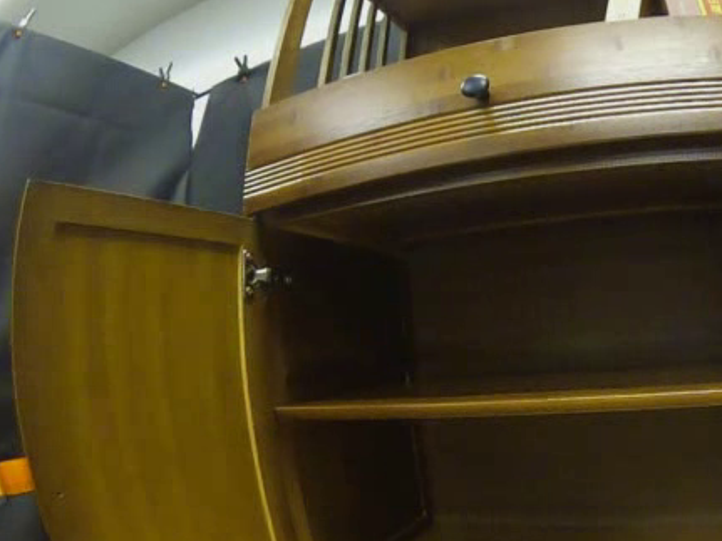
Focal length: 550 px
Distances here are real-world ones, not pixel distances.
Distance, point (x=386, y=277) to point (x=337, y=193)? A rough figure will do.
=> ~33 cm
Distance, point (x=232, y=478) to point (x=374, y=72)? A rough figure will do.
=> ~54 cm
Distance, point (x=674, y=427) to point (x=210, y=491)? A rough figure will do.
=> ~70 cm
